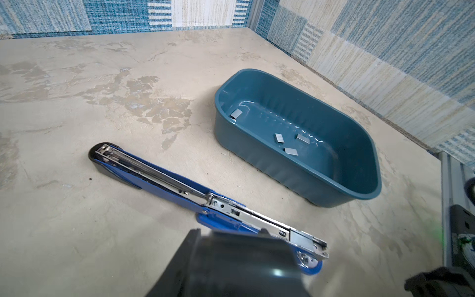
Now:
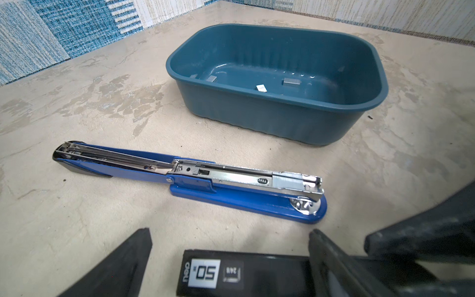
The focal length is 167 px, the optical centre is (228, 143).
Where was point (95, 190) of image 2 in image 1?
[123, 198]
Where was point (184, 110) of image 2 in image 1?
[211, 136]
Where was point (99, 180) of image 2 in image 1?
[127, 188]
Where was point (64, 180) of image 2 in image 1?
[90, 178]
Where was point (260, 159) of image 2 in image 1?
[273, 205]
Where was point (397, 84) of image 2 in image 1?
hidden
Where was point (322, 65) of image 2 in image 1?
[330, 135]
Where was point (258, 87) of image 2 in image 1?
[277, 135]
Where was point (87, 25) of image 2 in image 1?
[120, 6]
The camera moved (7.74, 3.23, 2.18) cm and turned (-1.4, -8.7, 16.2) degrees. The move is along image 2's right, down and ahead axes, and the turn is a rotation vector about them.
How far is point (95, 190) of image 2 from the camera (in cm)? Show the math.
Match in image 1: (123, 198)
Lens distortion: small
With the camera's turn undone = (123, 198) rotated by (1.4, 8.7, -16.2) degrees = (173, 211)
Shift in x = 173 - 95 = 78 px
Pixels from centre = 173 - 228 = -55 px
Depth = (focal length * move right - pixels from centre * move ahead) / shift = (167 * 7.74 - (-55) * 2.18) / 78 = (1292.58 - (-119.9)) / 78 = 1412.48 / 78 = 18.1 cm
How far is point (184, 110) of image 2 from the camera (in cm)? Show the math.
Match in image 1: (211, 136)
Lens distortion: small
With the camera's turn undone = (211, 136) rotated by (1.4, 8.7, -16.2) degrees = (234, 133)
Shift in x = 234 - 184 = 50 px
Pixels from centre = 234 - 228 = 6 px
Depth = (focal length * move right - pixels from centre * move ahead) / shift = (167 * 7.74 - 6 * 2.18) / 50 = (1292.58 - 13.08) / 50 = 1279.5 / 50 = 25.6 cm
